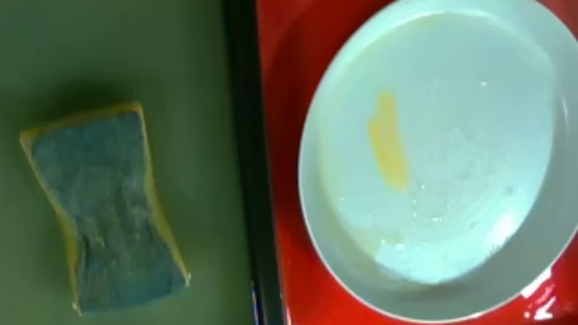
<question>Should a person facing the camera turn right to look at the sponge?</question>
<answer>yes</answer>
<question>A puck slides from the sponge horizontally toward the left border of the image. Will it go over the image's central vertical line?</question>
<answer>no</answer>
